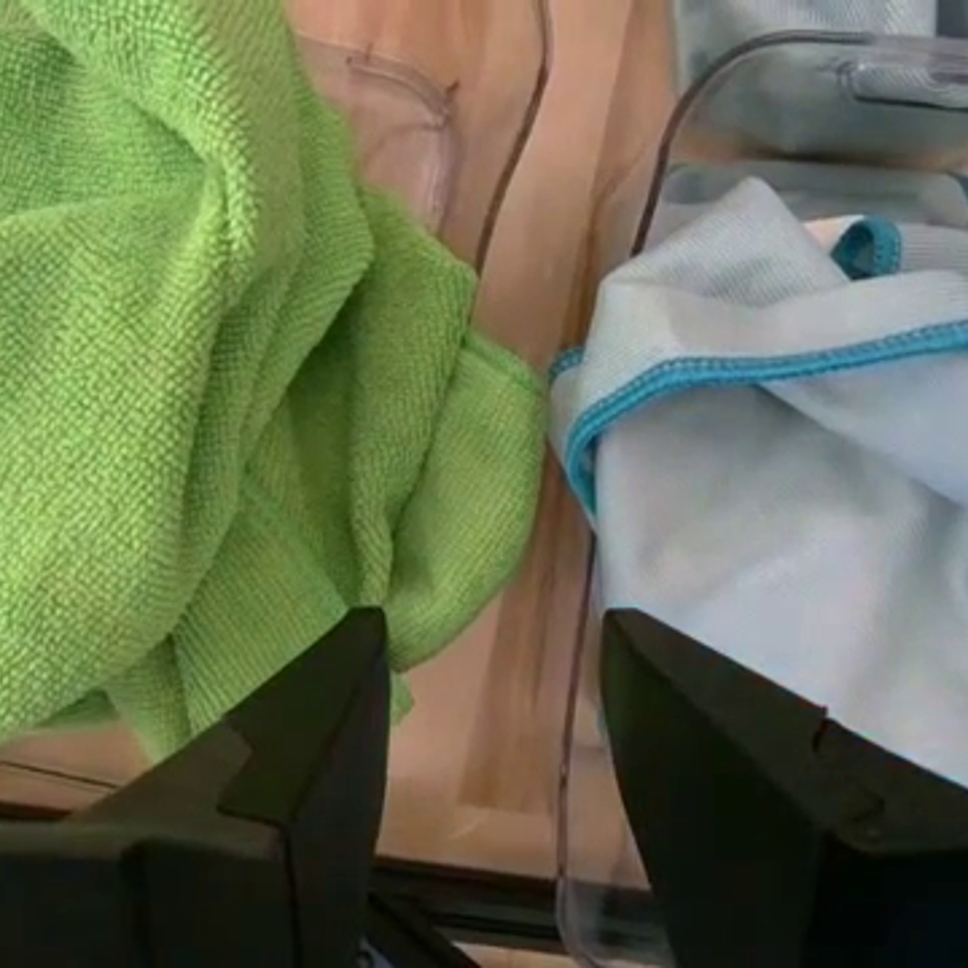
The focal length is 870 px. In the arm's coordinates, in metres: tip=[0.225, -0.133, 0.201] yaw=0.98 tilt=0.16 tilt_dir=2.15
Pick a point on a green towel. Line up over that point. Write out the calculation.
Green towel: pixel (9, 377)
Going straight down, the gripper lands at: (433, 480)
Error right in the picture ≈ -0.081 m
Error up in the picture ≈ 0.030 m
Picture right, in the arm's axes = (cos(yaw), sin(yaw)) = (cos(0.98), sin(0.98)) = (0.557, 0.830)
Picture up, in the arm's axes = (-sin(yaw), cos(yaw)) = (-0.830, 0.557)
Move = error right × picture right + error up × picture up = -0.081 × (0.557, 0.830) + 0.030 × (-0.830, 0.557) = (-0.070, -0.051) m
New position = tip + move = (0.225, -0.133) + (-0.070, -0.051) = (0.155, -0.184) m
Distance to move = √((-0.070)² + (-0.051)²) = 0.087 m
Lined up already (within 0.02 m)? 0.087 ≥ 0.02, so no
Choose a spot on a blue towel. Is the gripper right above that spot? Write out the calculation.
Blue towel: pixel (869, 485)
Going straight down, the gripper lands at: (433, 480)
Error right in the picture ≈ 0.100 m
Error up in the picture ≈ 0.001 m
Picture right, in the arm's axes = (cos(yaw), sin(yaw)) = (cos(0.98), sin(0.98)) = (0.557, 0.830)
Picture up, in the arm's axes = (-sin(yaw), cos(yaw)) = (-0.830, 0.557)
Move = error right × picture right + error up × picture up = 0.100 × (0.557, 0.830) + 0.001 × (-0.830, 0.557) = (0.055, 0.084) m
New position = tip + move = (0.225, -0.133) + (0.055, 0.084) = (0.280, -0.049) m
Distance to move = √(0.055² + 0.084²) = 0.100 m
Lined up (within 0.02 m)? 0.100 ≥ 0.02, so no
